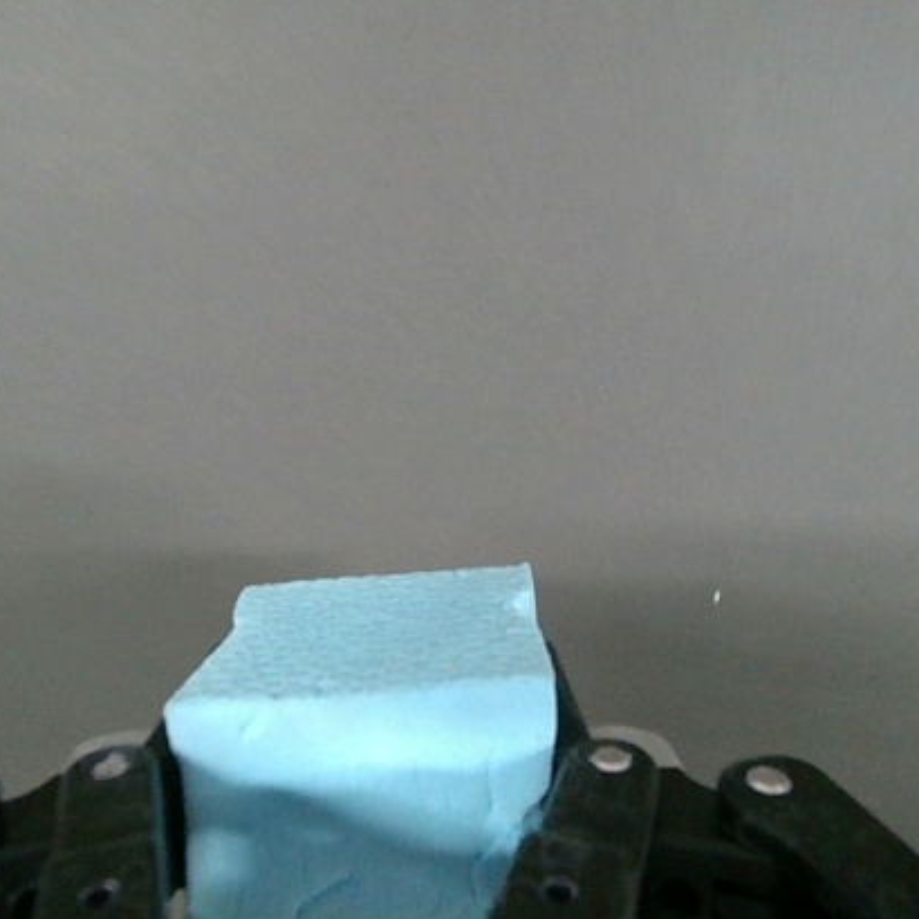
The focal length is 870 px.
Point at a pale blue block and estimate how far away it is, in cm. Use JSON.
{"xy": [361, 738], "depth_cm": 11.8}
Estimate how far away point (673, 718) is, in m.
0.30
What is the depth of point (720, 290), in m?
0.29
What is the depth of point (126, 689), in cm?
30.2
